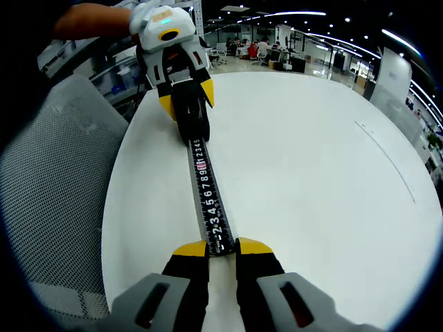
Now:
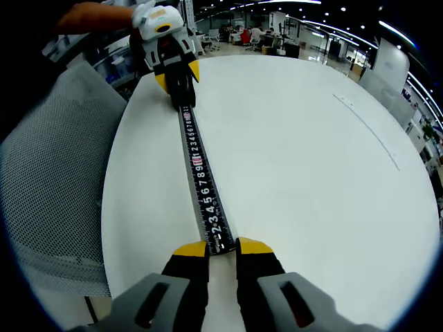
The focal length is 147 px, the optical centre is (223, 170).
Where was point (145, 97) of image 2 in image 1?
[148, 119]
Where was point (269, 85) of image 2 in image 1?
[290, 111]
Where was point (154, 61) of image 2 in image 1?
[157, 78]
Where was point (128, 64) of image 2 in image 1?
[134, 76]
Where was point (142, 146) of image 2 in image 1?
[145, 190]
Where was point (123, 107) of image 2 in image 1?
[124, 129]
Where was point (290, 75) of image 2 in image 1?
[308, 97]
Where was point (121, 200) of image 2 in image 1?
[124, 259]
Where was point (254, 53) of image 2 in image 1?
[262, 68]
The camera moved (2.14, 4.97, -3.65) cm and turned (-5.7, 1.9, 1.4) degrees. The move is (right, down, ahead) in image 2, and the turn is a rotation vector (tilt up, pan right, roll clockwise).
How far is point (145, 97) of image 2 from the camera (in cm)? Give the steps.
In image 1: (148, 119)
Lens distortion: too large to triangulate
Depth by eye ~ 30.9 cm
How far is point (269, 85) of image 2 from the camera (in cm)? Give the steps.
In image 1: (290, 111)
Lens distortion: too large to triangulate
Depth by eye ~ 30.6 cm
